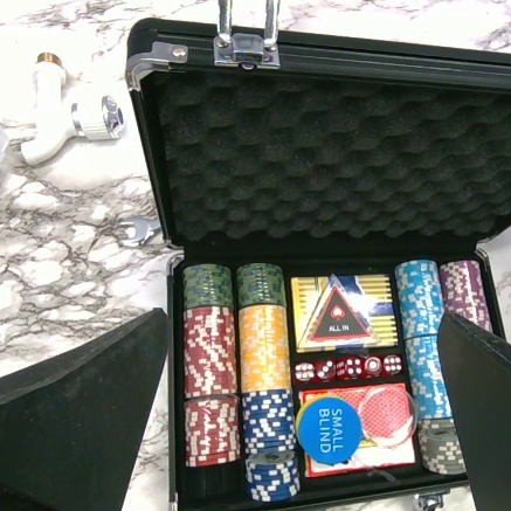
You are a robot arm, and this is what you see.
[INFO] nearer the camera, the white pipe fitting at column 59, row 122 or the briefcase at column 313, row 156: the briefcase
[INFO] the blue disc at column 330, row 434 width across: 4.9 centimetres
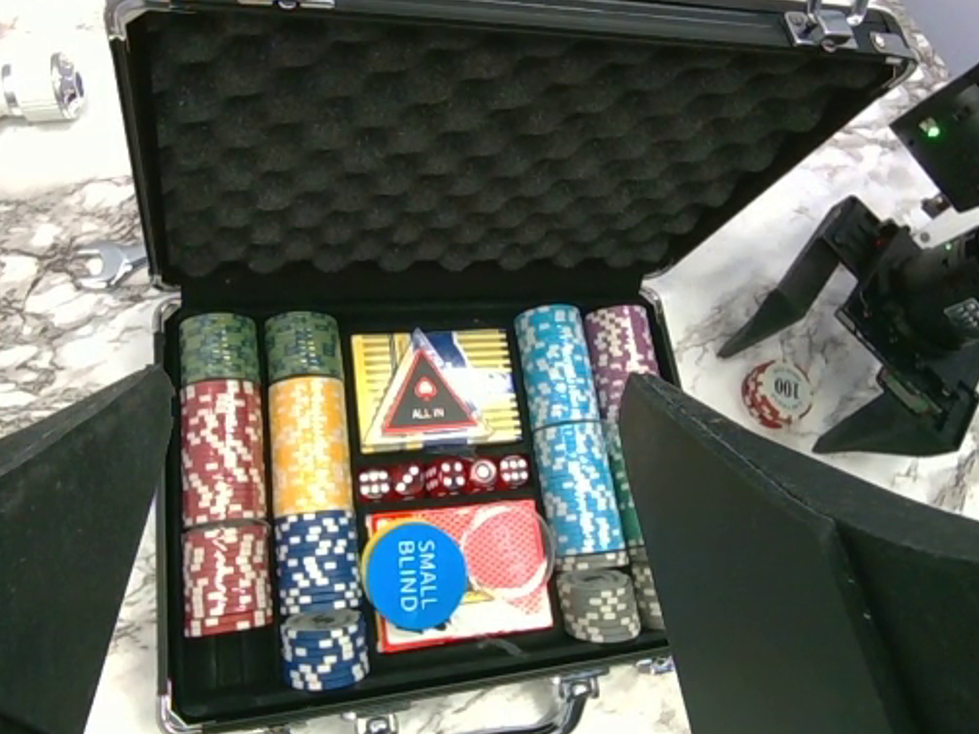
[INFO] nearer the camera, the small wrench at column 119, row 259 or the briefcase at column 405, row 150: the briefcase
